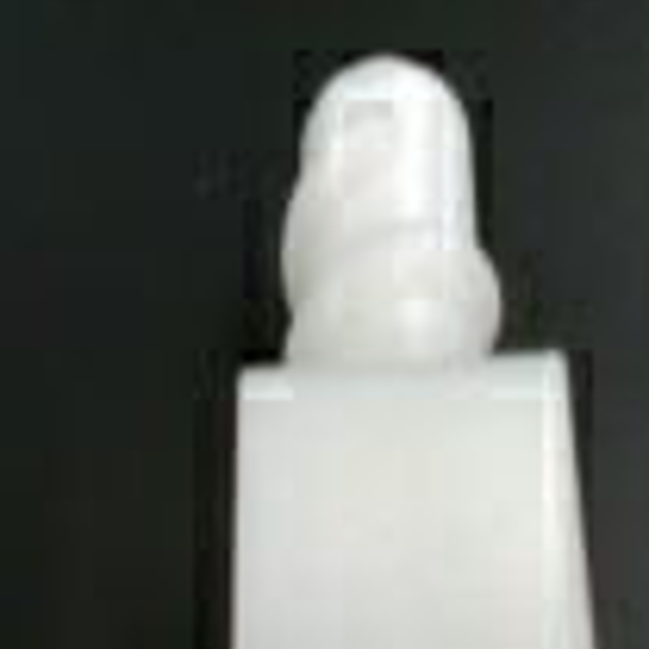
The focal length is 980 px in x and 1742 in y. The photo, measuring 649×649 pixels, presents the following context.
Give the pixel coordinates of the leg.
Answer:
(408, 589)

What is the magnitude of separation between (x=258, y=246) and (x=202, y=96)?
0.056ft

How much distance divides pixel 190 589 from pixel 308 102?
43 millimetres

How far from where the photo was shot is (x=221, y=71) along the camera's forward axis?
0.465ft

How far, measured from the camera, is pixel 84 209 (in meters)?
0.136

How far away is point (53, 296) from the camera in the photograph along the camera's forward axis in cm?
13.2

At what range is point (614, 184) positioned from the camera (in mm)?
134

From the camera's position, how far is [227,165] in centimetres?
13.7

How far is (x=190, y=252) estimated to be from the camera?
0.133m

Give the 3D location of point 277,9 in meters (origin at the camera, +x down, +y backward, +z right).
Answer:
(-0.026, -0.145, -0.007)

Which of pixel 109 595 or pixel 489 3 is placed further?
pixel 489 3

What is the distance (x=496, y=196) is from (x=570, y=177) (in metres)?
0.011

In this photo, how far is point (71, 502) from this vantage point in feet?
0.402

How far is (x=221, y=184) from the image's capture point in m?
0.136

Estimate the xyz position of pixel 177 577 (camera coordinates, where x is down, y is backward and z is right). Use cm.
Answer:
(1.7, -11.9, -1.8)
